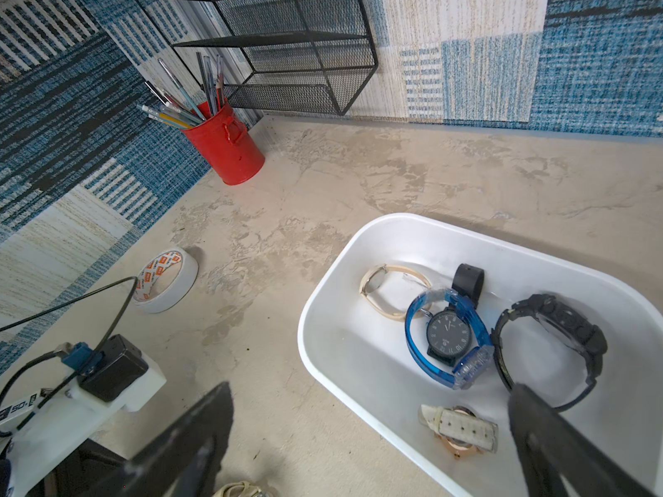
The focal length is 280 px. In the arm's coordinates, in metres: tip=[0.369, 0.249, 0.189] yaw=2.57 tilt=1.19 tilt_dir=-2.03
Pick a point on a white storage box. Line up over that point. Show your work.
White storage box: pixel (322, 292)
Where the gripper would land: (420, 450)
Error right in the image ≈ -0.081 m
Error up in the image ≈ 0.118 m
Image right, in the arm's axes = (cos(yaw), sin(yaw)) = (cos(2.57), sin(2.57)) = (-0.841, 0.541)
Image up, in the arm's axes = (-sin(yaw), cos(yaw)) = (-0.541, -0.841)
Move = error right * image right + error up * image up = -0.081 * (-0.841, 0.541) + 0.118 * (-0.541, -0.841) = (0.004, -0.143) m
Target = tip + move = (0.369, 0.249) + (0.004, -0.143) = (0.373, 0.106) m
Distance to move = sqrt(0.004^2 + (-0.143)^2) = 0.143 m
Lined up before moving (within 0.02 m)? 0.143 >= 0.02, so no
